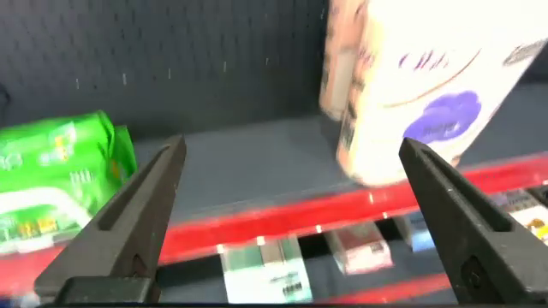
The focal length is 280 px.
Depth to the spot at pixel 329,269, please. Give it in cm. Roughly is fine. 65
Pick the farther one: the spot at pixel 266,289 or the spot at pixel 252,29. spot at pixel 266,289
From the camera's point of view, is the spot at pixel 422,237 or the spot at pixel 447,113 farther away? spot at pixel 422,237
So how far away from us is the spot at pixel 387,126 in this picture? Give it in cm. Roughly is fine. 26
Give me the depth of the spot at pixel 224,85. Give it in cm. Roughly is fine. 47
